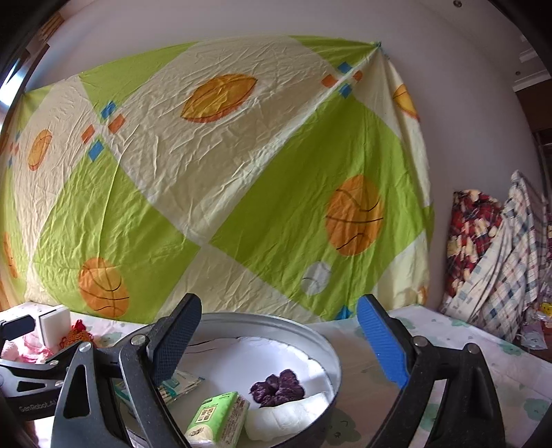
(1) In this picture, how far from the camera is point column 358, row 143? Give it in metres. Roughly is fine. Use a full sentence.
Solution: Point column 358, row 143 sits 0.41 m from the camera.
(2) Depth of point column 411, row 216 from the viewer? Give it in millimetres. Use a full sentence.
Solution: Relative to the camera, point column 411, row 216 sits at a depth of 401 mm.
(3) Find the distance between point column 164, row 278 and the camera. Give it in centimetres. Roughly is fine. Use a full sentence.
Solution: The estimated depth of point column 164, row 278 from the camera is 36 cm.
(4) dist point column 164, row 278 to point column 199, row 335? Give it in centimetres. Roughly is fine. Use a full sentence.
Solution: Measured in 3D, the distance from point column 164, row 278 to point column 199, row 335 is 13 cm.
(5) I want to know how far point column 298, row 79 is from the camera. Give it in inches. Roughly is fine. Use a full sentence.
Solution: The camera sees point column 298, row 79 at a depth of 14 in.
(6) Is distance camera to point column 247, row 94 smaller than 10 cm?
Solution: no
